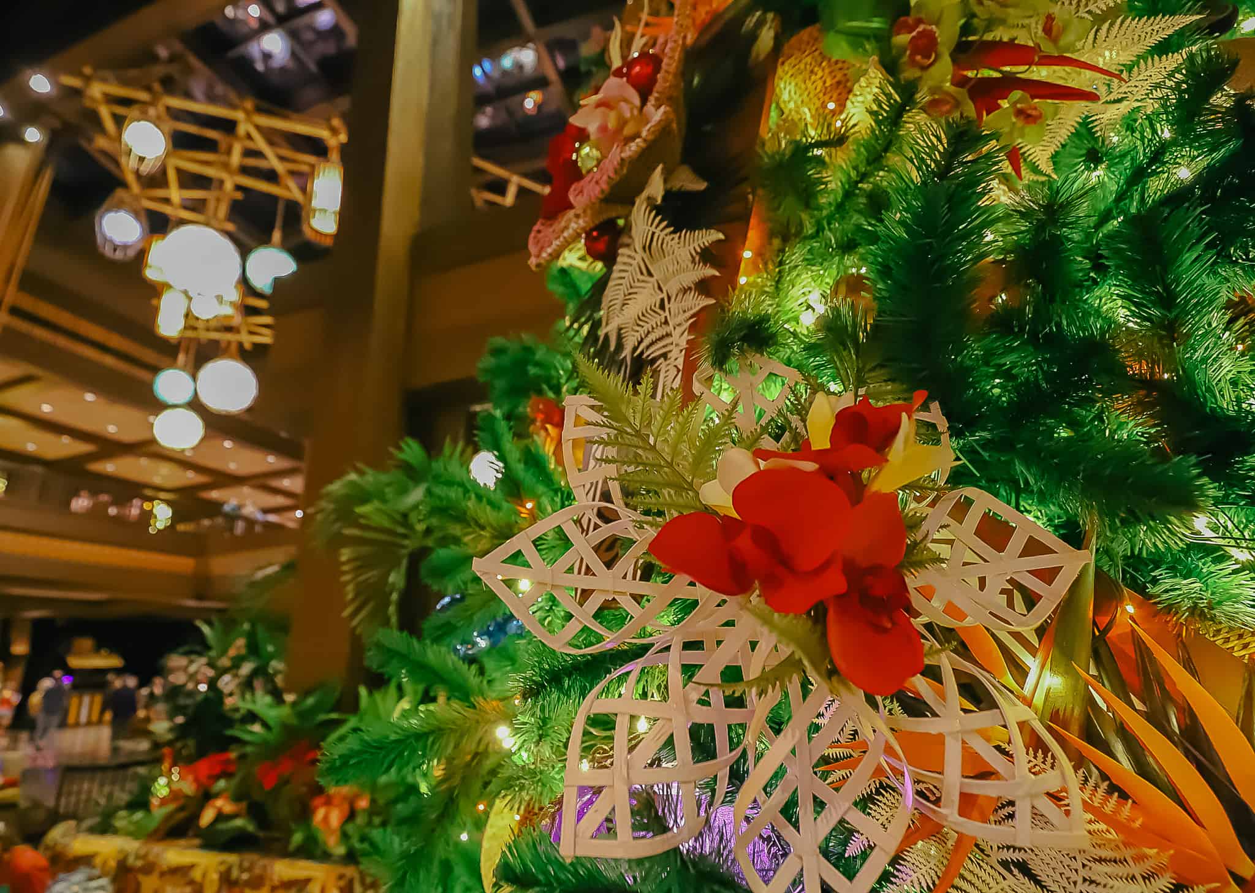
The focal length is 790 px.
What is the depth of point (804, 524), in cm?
41.4
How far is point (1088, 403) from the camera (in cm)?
67.6
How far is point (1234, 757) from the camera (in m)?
0.56
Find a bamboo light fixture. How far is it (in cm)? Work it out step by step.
Pixel: (206, 168)
Edge pixels: (60, 86), (336, 166)
Apparent span = √((336 − 60)² + (166 − 86)²) = 287 px
Physical span ≈ 171.8 cm
Distance = focal length × physical span ÷ apparent span = 790 × 171.8 ÷ 287 = 472.9 cm
